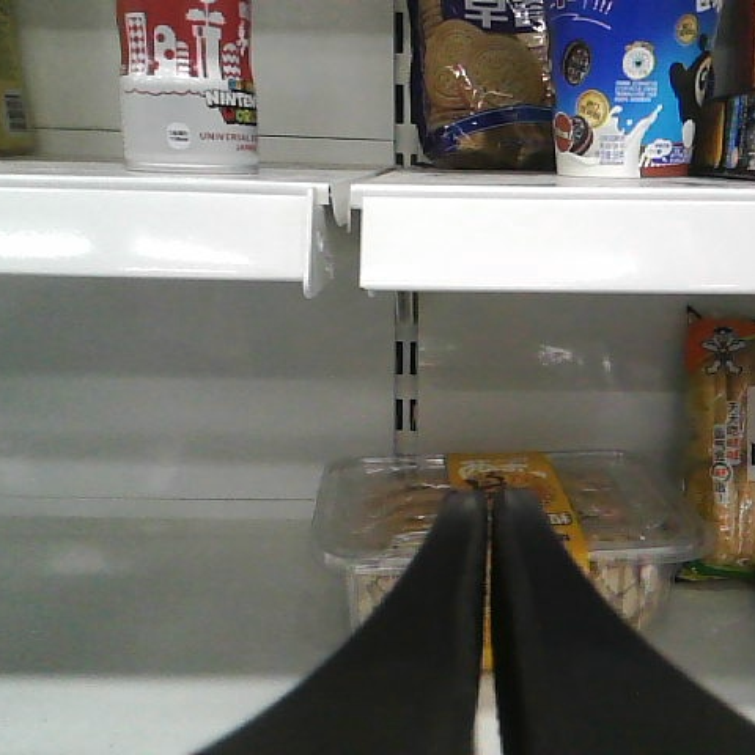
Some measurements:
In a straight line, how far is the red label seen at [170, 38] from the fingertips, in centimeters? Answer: 25.7
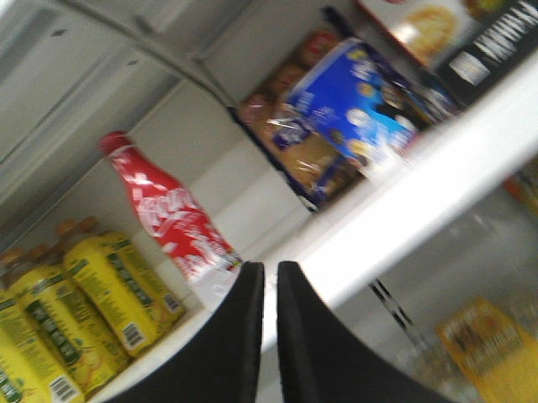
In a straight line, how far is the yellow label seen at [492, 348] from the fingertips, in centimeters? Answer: 39.3
